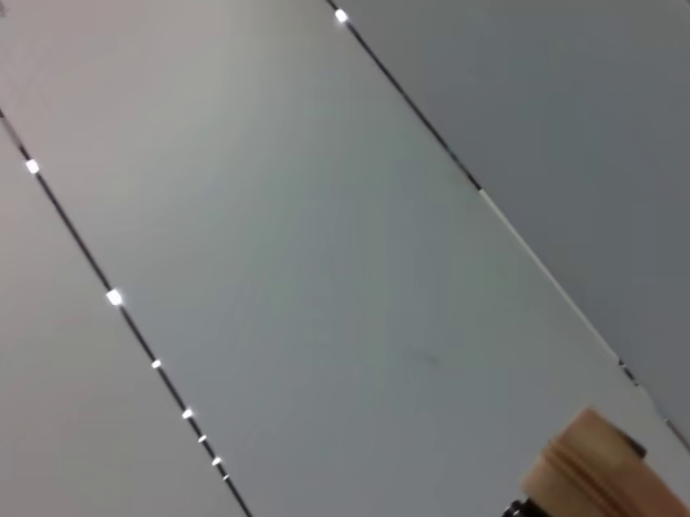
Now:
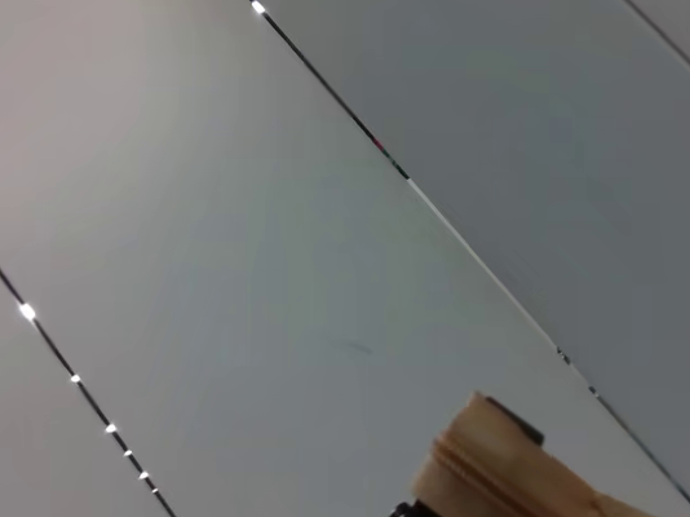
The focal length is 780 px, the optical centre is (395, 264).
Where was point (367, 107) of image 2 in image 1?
[443, 118]
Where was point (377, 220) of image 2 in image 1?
[448, 228]
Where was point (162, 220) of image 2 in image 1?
[242, 218]
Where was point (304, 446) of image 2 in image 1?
[367, 443]
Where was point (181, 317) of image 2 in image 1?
[256, 312]
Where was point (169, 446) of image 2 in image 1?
[240, 434]
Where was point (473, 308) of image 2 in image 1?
[538, 318]
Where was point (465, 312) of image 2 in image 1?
[530, 322]
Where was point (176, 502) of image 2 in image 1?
[245, 490]
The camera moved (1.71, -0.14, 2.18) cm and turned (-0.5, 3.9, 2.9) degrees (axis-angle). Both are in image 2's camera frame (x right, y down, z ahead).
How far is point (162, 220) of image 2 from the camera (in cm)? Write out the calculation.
In image 1: (242, 218)
Lens distortion: small
Without the rotation = (242, 218) rotated by (0.5, -3.9, -2.9) degrees = (184, 220)
Shift in x = 184 - 162 = 22 px
Pixels from centre = 184 - 395 = -211 px
Depth = (focal length * move right - pixels from centre * move ahead) / shift = (780 * 1.71 - (-211) * 2.18) / 22 = (1333.8 - (-459.98)) / 22 = 1793.78 / 22 = 81.5 cm
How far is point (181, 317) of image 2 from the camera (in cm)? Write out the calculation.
In image 1: (256, 312)
Lens distortion: small
Without the rotation = (256, 312) rotated by (0.5, -3.9, -2.9) degrees = (203, 314)
Shift in x = 203 - 181 = 22 px
Pixels from centre = 203 - 395 = -192 px
Depth = (focal length * move right - pixels from centre * move ahead) / shift = (780 * 1.71 - (-192) * 2.18) / 22 = (1333.8 - (-418.56)) / 22 = 1752.36 / 22 = 79.7 cm
